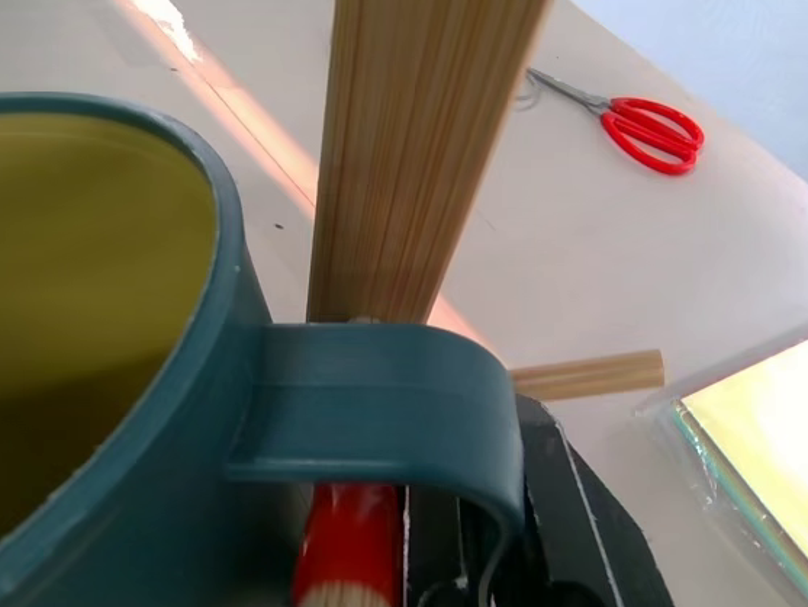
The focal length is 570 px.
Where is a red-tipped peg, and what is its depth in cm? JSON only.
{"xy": [341, 581], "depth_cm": 5.7}
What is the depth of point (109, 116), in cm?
7.5
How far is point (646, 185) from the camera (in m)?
0.414
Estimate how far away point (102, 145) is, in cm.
7.8
